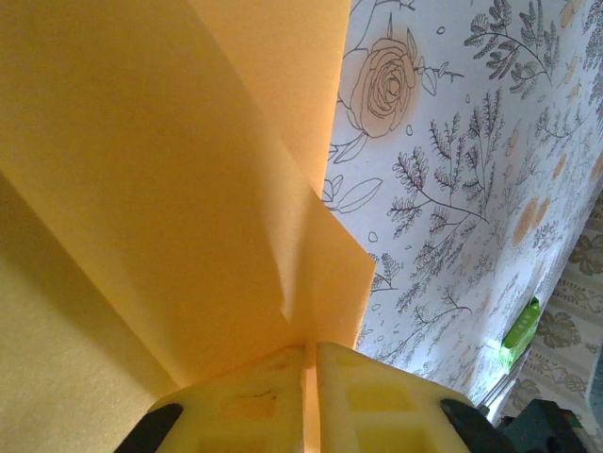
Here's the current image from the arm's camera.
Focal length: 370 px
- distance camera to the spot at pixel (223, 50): 6.2 centimetres
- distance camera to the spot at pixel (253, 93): 6.9 centimetres
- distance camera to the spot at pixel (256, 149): 7.2 centimetres
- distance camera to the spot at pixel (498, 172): 18.9 centimetres
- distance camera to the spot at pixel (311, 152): 8.7 centimetres
